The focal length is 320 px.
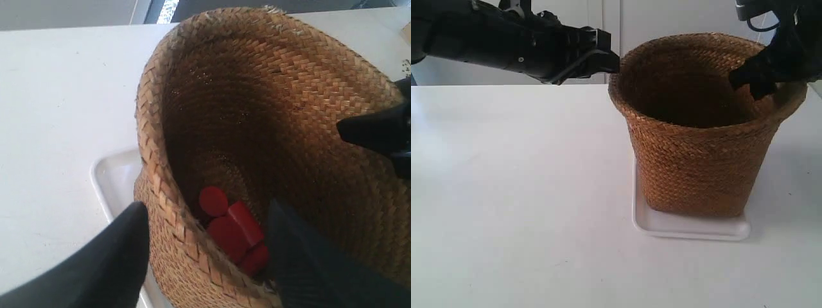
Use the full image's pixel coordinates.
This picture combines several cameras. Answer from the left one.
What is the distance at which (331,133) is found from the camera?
1.132 feet

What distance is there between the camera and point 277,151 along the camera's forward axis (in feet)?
1.322

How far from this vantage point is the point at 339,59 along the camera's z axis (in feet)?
1.010

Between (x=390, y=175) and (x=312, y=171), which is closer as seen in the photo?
(x=390, y=175)

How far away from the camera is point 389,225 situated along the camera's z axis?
290 millimetres

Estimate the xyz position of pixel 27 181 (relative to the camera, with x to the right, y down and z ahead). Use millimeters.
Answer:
(-209, 50, 376)

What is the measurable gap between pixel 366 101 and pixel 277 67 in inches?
3.62

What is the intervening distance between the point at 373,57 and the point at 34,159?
39.14 inches

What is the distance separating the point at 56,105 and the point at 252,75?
28.8 centimetres

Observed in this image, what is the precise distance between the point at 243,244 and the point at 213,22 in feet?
0.806

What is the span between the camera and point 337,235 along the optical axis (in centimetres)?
33.4

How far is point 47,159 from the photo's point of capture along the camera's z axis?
1.319 ft

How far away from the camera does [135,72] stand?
55.9 cm

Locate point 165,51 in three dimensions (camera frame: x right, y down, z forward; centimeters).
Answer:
(-2.6, -6.0, 21.5)

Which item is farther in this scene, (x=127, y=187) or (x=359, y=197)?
(x=127, y=187)

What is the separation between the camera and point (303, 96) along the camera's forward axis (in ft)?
1.137

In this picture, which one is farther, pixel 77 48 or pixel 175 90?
pixel 77 48
